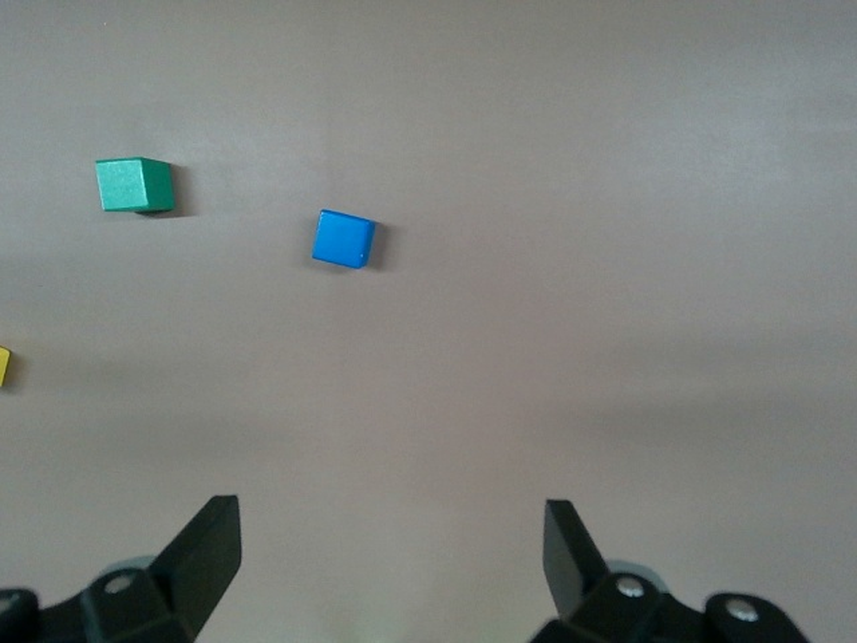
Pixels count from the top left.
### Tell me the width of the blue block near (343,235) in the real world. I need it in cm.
around 5 cm

